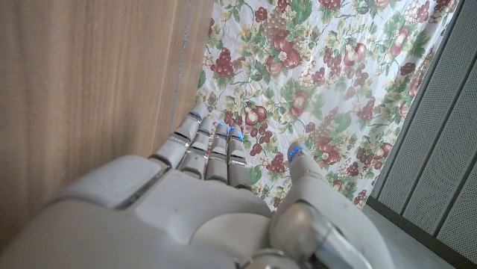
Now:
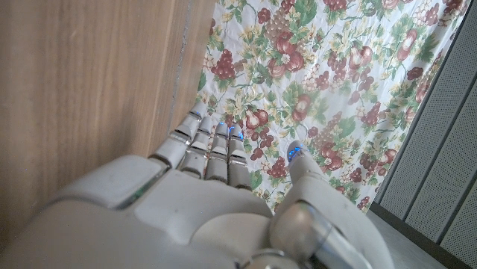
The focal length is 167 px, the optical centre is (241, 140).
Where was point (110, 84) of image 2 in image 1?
[123, 73]
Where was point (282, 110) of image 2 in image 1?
[280, 106]
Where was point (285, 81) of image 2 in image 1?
[283, 77]
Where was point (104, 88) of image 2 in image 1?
[118, 76]
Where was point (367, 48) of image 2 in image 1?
[361, 45]
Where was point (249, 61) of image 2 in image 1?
[247, 59]
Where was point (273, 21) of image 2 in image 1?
[270, 19]
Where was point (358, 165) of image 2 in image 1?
[355, 159]
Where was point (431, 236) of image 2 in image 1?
[427, 229]
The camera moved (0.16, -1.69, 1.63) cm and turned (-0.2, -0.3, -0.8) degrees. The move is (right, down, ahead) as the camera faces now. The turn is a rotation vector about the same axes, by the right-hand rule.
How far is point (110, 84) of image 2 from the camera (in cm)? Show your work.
Same point in image 1: (123, 73)
Lens distortion: small, but non-square pixels can throw off triangulation
Depth ≈ 14.6 cm
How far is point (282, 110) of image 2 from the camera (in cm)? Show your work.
Same point in image 1: (280, 106)
Lens distortion: small
Corrected for the turn = (280, 106) rotated by (0.2, 0.3, 0.8) degrees = (281, 106)
Disparity in y = 106 - 110 = -4 px, too small to triangulate
Depth ≈ 62.5 cm
